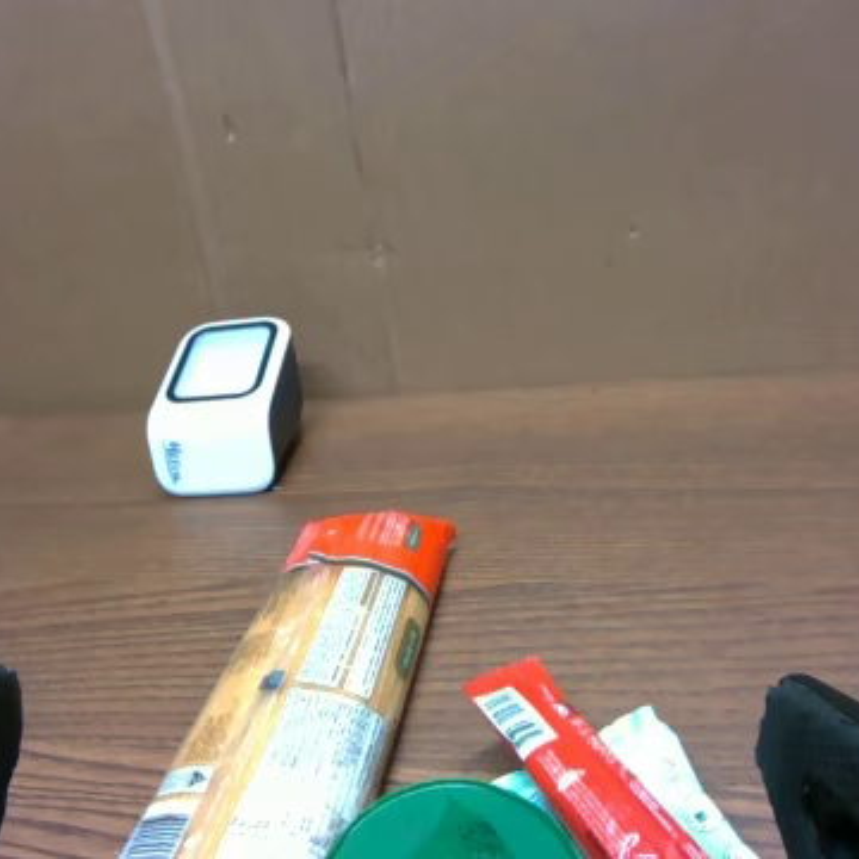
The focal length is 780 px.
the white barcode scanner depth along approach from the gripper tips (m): 0.40
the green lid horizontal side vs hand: right
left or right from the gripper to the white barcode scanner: left
